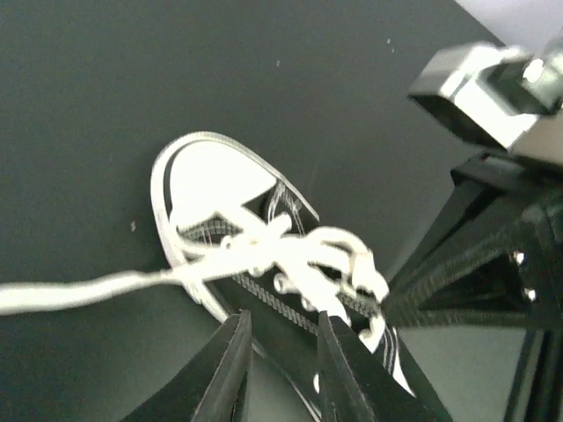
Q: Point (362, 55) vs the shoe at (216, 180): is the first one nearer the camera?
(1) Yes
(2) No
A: (2) No
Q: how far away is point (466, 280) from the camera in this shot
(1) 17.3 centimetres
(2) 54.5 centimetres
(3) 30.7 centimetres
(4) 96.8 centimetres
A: (1) 17.3 centimetres
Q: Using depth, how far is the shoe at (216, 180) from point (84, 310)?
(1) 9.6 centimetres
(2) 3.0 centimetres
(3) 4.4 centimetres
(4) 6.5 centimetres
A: (1) 9.6 centimetres
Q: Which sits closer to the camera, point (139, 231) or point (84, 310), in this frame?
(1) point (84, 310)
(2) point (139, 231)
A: (1) point (84, 310)
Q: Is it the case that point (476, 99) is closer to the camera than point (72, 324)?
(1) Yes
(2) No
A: (1) Yes
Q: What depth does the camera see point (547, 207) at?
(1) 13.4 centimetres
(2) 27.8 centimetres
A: (1) 13.4 centimetres
